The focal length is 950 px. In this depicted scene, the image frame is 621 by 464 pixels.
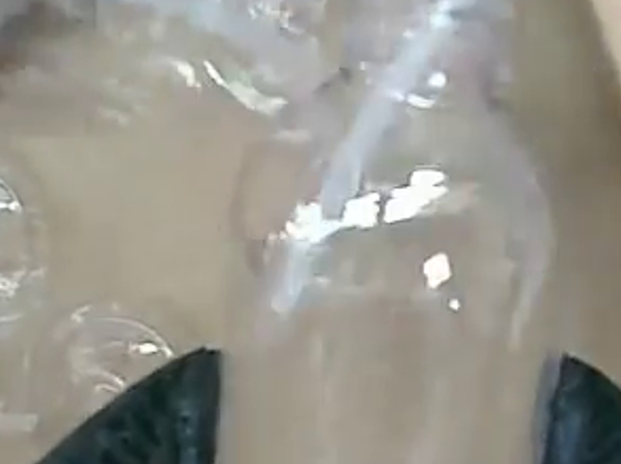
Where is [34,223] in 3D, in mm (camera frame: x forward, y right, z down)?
(175, -50, -2)

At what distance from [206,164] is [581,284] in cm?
6.5

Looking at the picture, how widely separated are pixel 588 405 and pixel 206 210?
0.245ft

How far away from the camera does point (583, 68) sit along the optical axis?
0.454ft

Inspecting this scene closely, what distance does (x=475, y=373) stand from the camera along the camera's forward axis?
13.6cm

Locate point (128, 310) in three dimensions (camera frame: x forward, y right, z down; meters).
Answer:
(0.170, -0.032, 0.014)

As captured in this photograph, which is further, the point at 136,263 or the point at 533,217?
the point at 136,263

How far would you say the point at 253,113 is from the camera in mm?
158

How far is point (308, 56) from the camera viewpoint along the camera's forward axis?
15.1cm

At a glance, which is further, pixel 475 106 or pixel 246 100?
pixel 246 100

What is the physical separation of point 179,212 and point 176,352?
24 millimetres

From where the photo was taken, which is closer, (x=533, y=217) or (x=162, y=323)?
(x=533, y=217)

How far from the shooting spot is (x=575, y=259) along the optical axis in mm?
141

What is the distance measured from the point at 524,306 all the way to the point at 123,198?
73mm

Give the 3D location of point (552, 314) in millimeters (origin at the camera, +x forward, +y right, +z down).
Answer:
(140, 36, 12)

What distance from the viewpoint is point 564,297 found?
0.461 ft

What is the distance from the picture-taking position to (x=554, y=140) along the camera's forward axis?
141 millimetres

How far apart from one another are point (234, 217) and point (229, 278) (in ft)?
0.04

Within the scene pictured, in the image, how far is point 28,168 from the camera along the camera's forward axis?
175 millimetres

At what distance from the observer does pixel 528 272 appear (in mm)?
136

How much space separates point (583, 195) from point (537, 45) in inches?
0.92
